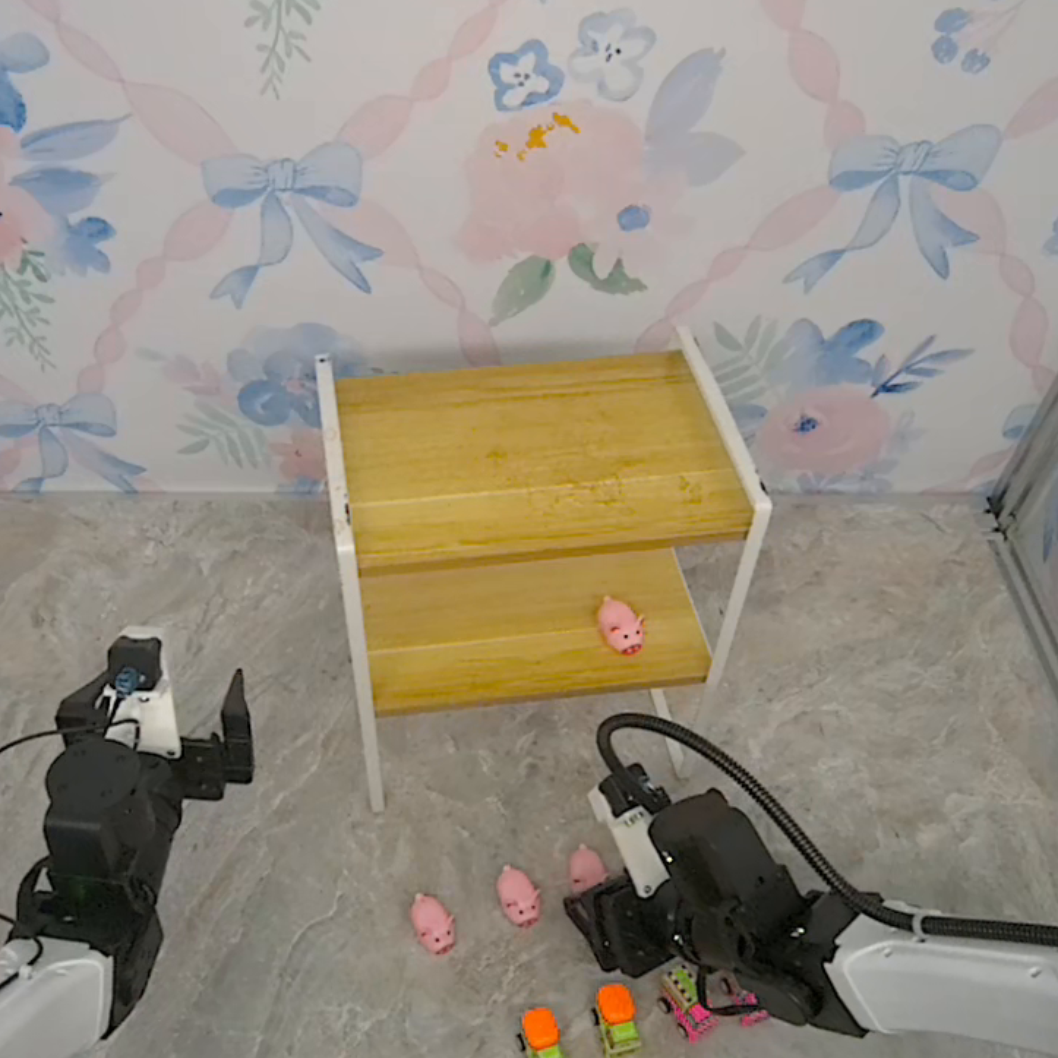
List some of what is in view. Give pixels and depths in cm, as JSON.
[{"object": "white wooden two-tier shelf", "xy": [546, 533], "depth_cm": 74.9}]
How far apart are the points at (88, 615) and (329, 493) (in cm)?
49.2
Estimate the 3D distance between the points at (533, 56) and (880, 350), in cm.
47.5
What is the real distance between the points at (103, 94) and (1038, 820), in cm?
102.9
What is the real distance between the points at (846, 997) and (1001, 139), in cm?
74.3
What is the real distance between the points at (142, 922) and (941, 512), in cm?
97.0
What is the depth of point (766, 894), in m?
0.711
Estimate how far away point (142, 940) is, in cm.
67.6
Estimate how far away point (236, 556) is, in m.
1.175
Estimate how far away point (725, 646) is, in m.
0.843
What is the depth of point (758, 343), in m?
1.107
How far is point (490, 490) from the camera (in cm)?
77.1
